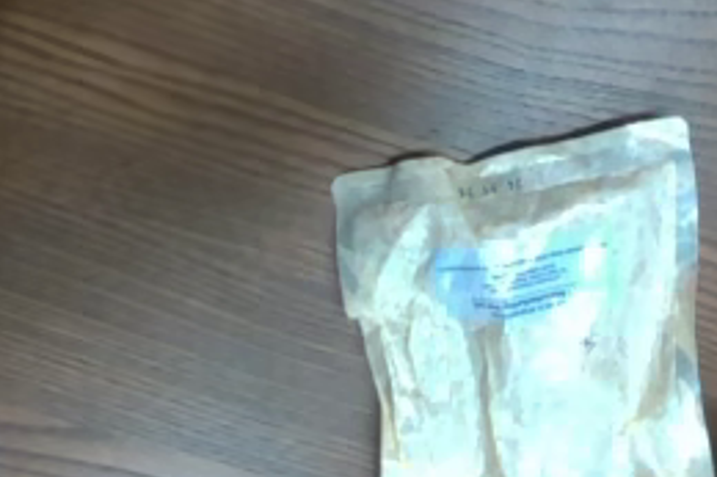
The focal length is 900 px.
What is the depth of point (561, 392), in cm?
36.7
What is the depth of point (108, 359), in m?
0.38
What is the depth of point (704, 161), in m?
0.39
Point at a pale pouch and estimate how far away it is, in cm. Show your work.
Location: (519, 255)
Edges: (382, 410), (697, 370)
Size in the image = sqrt((697 - 382)**2 + (410 - 370)**2) = 318 px
Physical size ~ 13.5 cm
Distance from the camera = focal length * physical size / size in the image = 900 * 13.5 / 318 = 38.2 cm
